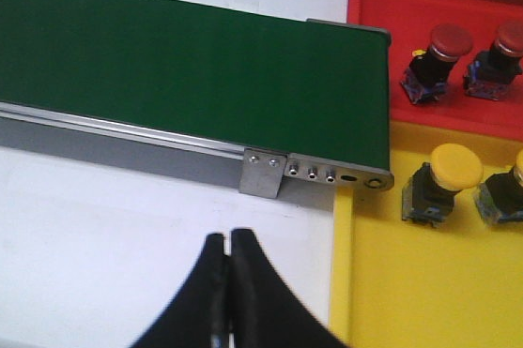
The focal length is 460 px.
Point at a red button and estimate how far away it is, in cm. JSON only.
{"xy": [451, 39], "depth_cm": 41.0}
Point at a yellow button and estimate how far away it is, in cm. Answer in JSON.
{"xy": [457, 170], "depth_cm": 33.5}
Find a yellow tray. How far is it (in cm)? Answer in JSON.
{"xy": [430, 301], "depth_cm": 35.6}
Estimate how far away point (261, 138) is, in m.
0.355
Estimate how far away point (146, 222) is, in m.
0.387
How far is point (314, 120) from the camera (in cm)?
36.7
